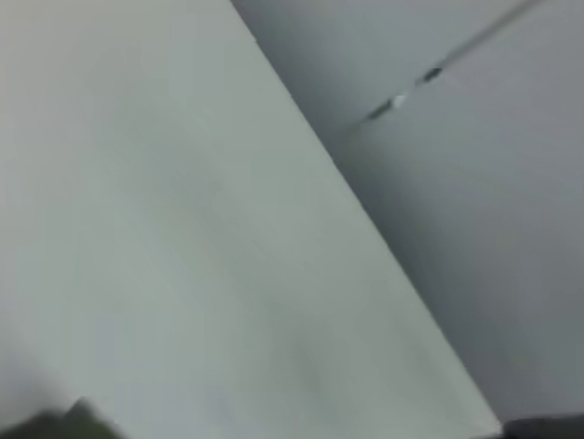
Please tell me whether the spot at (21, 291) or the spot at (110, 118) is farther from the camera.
the spot at (110, 118)
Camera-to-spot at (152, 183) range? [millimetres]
around 542 millimeters
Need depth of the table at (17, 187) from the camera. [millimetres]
around 466 millimeters
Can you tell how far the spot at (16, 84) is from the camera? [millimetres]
around 501 millimeters
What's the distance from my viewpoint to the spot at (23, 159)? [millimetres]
around 477 millimeters
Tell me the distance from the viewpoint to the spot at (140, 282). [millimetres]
around 496 millimeters
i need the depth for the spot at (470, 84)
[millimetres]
around 670 millimeters
